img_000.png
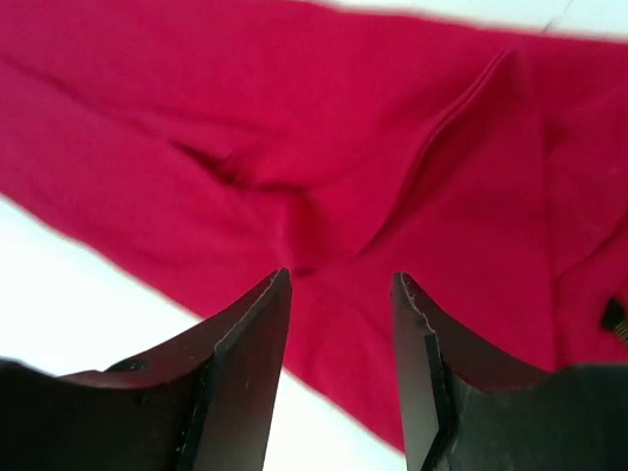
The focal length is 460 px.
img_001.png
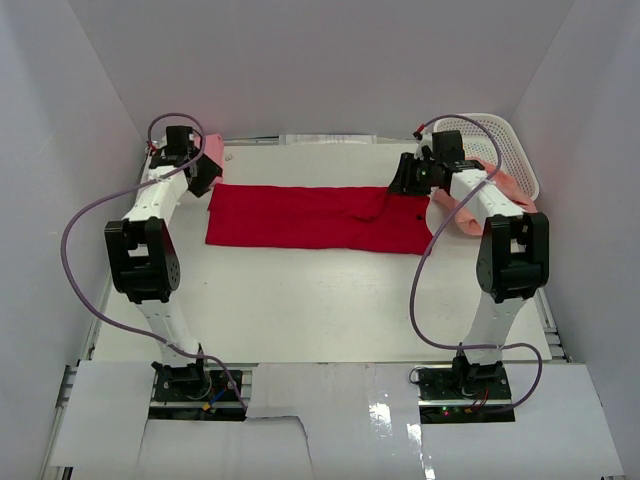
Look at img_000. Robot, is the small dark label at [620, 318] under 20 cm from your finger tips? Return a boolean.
true
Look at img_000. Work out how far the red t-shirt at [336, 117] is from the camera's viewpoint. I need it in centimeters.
approximately 25.1 cm
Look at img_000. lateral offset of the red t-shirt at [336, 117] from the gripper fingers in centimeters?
0.7 cm left
